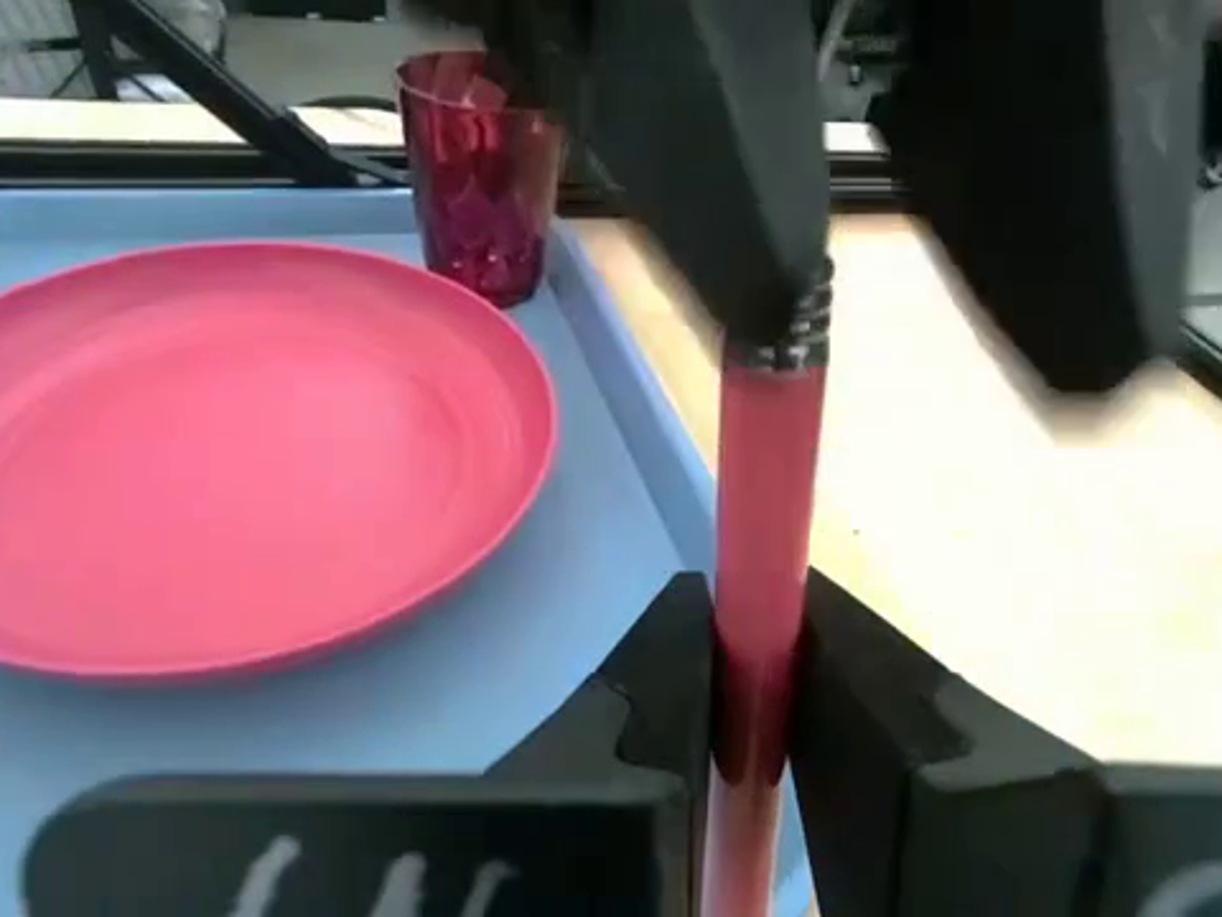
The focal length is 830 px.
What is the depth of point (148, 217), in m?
0.448
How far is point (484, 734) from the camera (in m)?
0.266
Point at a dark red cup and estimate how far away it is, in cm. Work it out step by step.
Location: (484, 143)
Endpoints: (414, 187), (558, 167)
Apparent size = √((558 - 414)² + (187 - 167)²) = 145 px
True size ≈ 7.2 cm
Distance = focal length · true size / apparent size = 830 · 7.2 / 145 = 41.2 cm
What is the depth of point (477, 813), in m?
0.035
